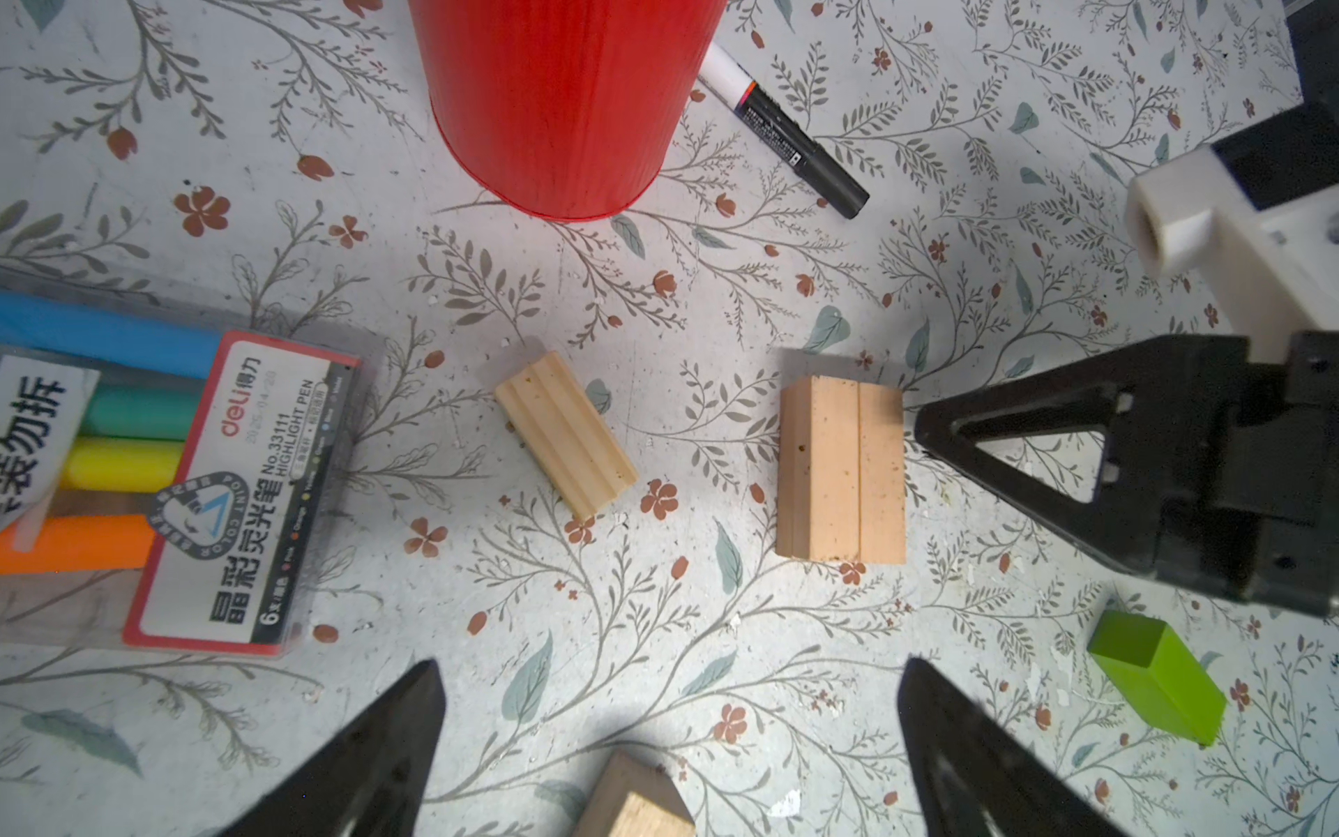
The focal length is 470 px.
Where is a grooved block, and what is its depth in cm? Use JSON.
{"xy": [551, 411], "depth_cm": 18.5}
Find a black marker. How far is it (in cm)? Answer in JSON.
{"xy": [722, 74], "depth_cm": 23.2}
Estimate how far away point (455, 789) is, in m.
0.17
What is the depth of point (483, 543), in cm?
18.5
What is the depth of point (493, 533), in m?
0.19
